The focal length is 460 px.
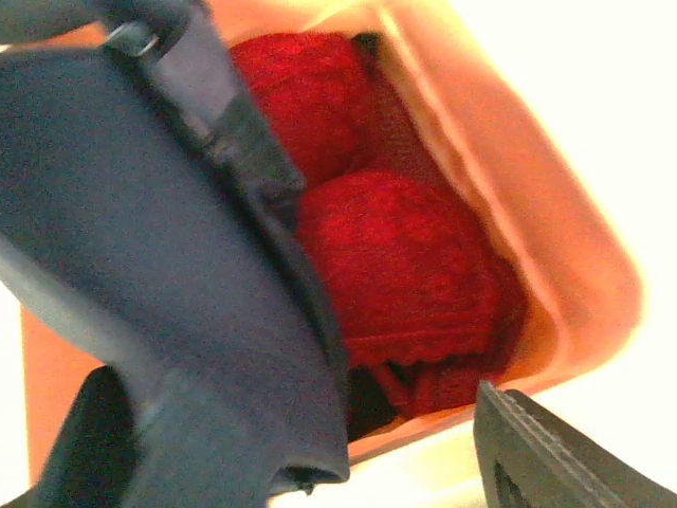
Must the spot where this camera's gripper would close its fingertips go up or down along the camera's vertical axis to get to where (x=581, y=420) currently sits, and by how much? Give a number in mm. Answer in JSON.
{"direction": "down", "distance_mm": 46}

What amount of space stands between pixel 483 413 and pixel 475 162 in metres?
0.17

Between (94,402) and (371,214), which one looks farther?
(371,214)

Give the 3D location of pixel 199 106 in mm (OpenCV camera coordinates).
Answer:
(-40, -42, 129)

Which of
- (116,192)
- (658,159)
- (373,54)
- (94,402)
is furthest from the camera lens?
(373,54)

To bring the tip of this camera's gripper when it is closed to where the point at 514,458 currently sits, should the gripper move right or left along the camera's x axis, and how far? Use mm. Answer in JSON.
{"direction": "right", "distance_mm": 29}

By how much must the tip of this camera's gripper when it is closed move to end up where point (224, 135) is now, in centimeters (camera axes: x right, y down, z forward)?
(-3.5, -7.0, 4.1)

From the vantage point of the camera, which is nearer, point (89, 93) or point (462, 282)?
point (89, 93)

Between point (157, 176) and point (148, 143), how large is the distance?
1.0 cm

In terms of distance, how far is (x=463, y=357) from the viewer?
0.20 meters

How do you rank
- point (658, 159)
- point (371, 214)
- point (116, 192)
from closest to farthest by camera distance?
point (116, 192) < point (371, 214) < point (658, 159)

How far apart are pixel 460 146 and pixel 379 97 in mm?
66

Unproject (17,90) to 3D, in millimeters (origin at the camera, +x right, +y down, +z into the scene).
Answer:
(-66, -33, 92)

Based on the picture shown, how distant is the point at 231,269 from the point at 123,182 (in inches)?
1.27

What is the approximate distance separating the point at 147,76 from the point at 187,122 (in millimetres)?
15

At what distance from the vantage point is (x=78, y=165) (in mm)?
97

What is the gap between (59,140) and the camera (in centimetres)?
9.6

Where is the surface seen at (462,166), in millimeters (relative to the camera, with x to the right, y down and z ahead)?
(66, -47, 243)

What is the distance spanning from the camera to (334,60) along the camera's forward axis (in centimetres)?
25.2

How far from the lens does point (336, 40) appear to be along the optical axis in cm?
26.4

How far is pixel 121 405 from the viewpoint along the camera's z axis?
0.218ft

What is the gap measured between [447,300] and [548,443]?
122 mm

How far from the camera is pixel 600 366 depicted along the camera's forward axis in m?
0.22

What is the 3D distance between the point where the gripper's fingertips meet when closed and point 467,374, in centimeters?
11.4

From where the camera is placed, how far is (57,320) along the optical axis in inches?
2.82

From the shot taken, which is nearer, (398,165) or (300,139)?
(300,139)

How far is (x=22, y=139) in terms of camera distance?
0.294 feet
